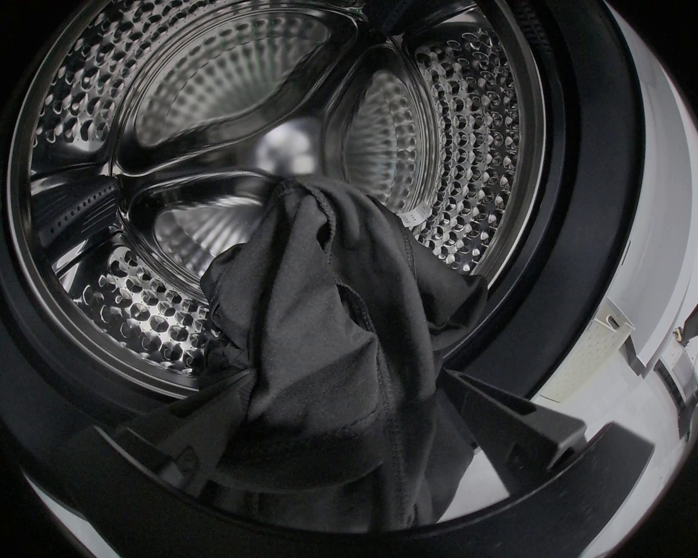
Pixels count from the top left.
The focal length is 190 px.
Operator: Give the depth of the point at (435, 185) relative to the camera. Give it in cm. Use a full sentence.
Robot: In this image, the depth of the point at (435, 185) is roughly 29.1 centimetres.
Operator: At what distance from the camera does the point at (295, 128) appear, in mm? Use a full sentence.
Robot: From the viewpoint of this photo, the point at (295, 128) is 178 millimetres away.
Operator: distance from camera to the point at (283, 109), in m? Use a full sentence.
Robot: The distance from the camera to the point at (283, 109) is 0.164 metres.
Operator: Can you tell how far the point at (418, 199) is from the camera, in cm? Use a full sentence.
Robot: The point at (418, 199) lies at roughly 32.1 centimetres from the camera.
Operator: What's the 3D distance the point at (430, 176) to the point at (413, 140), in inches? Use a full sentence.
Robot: The real-world distance between the point at (430, 176) and the point at (413, 140) is approximately 3.0 inches.
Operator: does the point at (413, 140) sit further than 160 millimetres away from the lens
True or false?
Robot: true
